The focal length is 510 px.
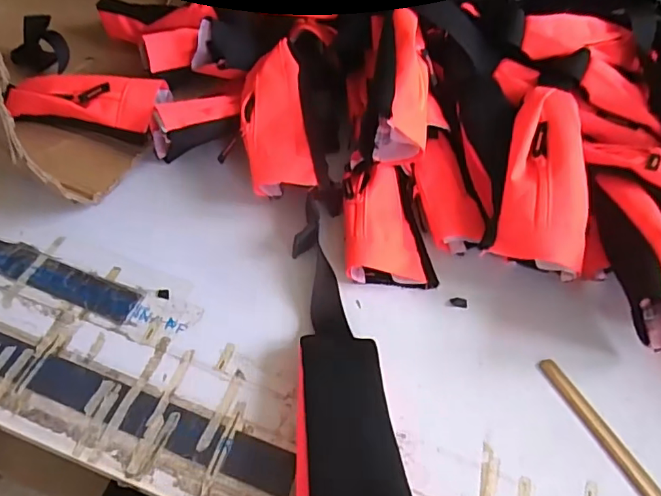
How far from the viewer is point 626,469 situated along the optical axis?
47.6 cm

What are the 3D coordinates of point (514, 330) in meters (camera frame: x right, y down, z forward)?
(0.193, 0.088, 0.565)

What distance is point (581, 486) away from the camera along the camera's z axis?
46.5 centimetres

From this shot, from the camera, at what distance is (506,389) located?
0.516 meters

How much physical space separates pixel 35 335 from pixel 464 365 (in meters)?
0.429

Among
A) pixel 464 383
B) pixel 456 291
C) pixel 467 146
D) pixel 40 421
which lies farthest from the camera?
pixel 467 146

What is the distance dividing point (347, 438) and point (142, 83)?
1.571ft

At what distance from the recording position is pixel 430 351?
0.535 metres

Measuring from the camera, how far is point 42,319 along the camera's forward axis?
489 millimetres

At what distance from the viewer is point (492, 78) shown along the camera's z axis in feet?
2.150

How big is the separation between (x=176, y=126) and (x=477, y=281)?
0.395 m

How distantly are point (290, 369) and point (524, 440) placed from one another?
222mm

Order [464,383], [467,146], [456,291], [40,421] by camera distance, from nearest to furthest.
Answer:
[40,421]
[464,383]
[456,291]
[467,146]

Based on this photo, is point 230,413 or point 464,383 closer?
point 230,413

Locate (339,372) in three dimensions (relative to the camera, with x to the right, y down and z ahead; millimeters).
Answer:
(7, 115, 476)

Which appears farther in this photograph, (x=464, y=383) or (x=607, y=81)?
(x=607, y=81)

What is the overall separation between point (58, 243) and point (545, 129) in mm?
563

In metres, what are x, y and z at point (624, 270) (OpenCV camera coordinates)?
(0.296, 0.023, 0.551)

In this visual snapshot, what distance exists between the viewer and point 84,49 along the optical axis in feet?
2.538

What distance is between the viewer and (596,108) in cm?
63.8

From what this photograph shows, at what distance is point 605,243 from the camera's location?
0.589 metres

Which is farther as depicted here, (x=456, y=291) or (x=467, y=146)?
(x=467, y=146)

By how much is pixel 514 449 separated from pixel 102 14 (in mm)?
800
